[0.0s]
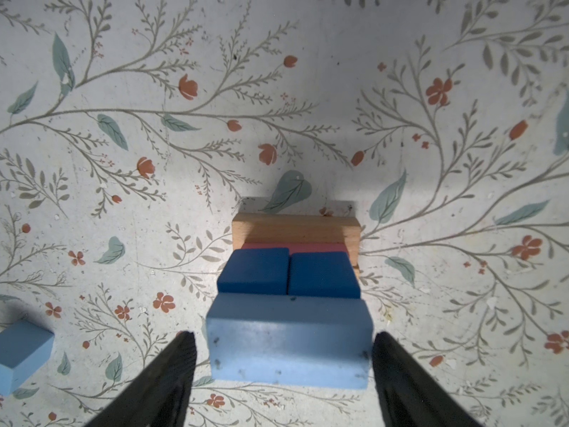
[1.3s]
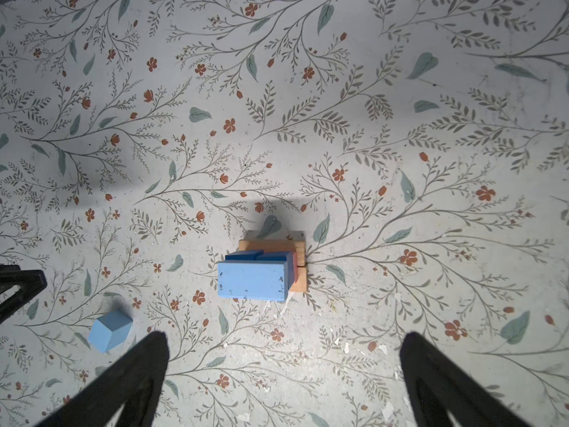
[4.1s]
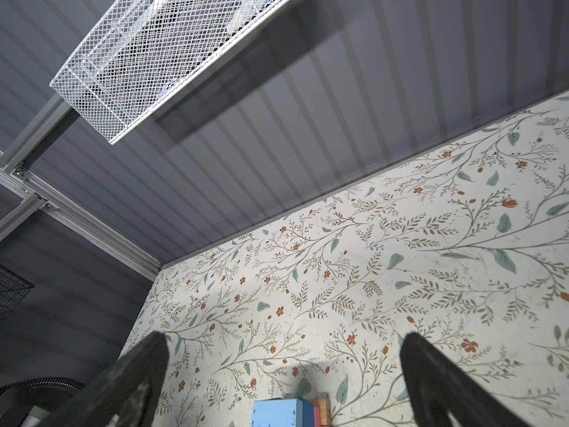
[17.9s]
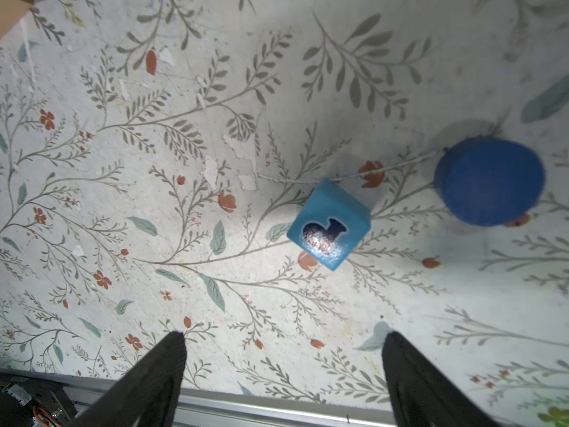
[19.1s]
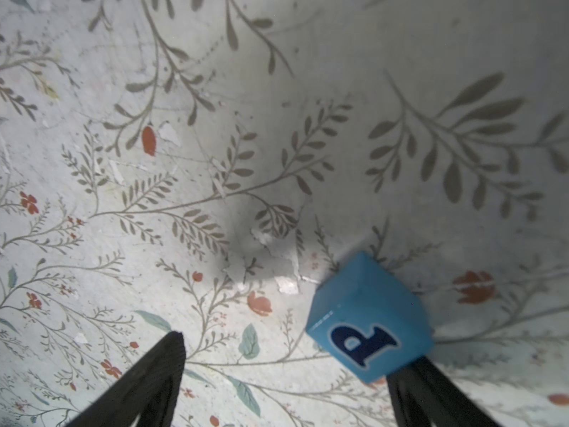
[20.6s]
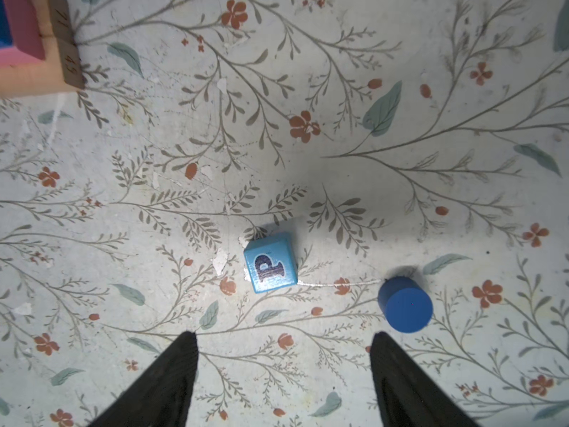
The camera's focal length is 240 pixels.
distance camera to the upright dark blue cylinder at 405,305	153 millimetres
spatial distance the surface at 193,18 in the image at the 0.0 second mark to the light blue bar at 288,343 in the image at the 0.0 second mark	152 millimetres
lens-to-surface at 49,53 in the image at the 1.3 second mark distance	359 millimetres
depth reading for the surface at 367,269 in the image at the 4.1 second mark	402 millimetres
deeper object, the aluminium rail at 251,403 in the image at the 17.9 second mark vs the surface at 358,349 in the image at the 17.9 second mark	the aluminium rail at 251,403 in the image at the 17.9 second mark
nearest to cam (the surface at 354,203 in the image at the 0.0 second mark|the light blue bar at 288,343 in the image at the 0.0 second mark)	the light blue bar at 288,343 in the image at the 0.0 second mark
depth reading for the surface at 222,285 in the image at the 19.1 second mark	113 millimetres
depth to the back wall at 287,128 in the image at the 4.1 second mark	509 millimetres
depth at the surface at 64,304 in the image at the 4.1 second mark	639 millimetres
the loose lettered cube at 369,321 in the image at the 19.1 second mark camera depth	74 millimetres
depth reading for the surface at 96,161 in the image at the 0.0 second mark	151 millimetres
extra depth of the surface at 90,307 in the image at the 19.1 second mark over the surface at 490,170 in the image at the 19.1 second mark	93 millimetres
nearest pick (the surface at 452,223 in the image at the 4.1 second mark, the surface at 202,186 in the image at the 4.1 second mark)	the surface at 452,223 in the image at the 4.1 second mark
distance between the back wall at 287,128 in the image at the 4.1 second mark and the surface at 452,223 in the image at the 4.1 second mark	342 millimetres
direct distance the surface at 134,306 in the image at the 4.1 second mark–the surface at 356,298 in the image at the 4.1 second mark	748 millimetres
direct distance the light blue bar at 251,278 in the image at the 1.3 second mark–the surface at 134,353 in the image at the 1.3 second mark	126 millimetres
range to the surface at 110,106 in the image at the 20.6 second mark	157 millimetres
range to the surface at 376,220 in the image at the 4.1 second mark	452 millimetres
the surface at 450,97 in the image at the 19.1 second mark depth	62 millimetres
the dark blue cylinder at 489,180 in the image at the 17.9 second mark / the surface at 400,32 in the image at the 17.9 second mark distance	62 millimetres
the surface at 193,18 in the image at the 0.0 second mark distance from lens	123 millimetres
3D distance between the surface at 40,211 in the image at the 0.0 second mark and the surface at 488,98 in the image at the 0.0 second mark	284 millimetres
